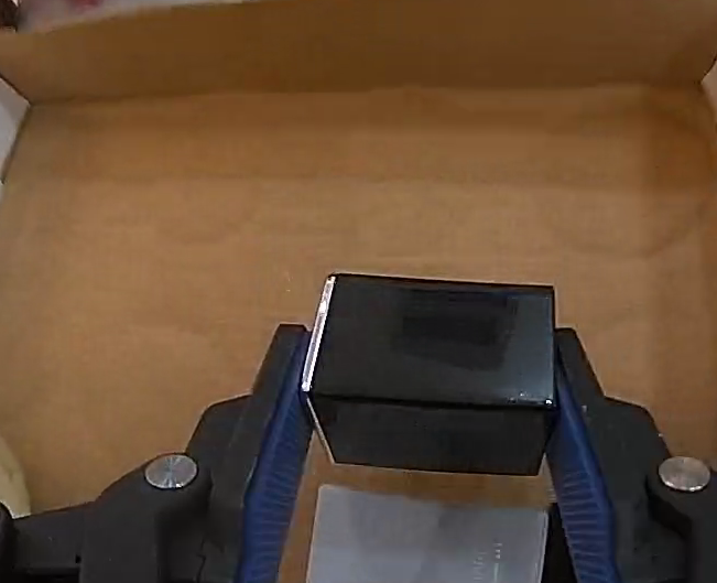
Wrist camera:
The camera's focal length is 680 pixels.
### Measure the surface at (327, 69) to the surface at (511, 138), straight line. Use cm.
5.4

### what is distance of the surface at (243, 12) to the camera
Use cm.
16.1

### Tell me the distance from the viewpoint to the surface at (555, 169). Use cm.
16.3

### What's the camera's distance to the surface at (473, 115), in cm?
17.3

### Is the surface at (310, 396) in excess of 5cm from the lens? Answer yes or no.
yes

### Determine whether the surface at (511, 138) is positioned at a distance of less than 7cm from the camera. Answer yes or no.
no

